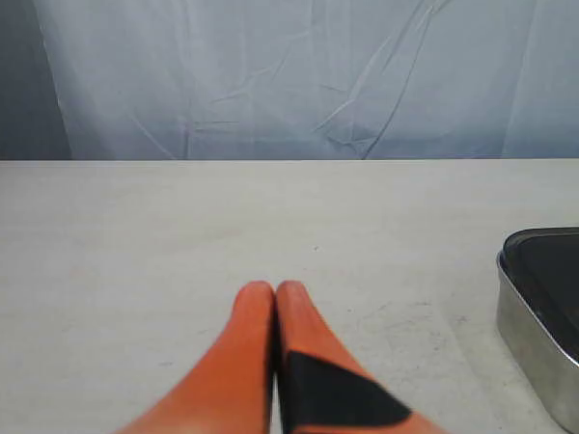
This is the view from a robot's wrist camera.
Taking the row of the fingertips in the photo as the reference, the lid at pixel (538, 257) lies above it.
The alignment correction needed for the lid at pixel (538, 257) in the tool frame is 19.7 cm to the right and 9.7 cm down.
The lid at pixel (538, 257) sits 30.5 cm from the gripper's fingertips.
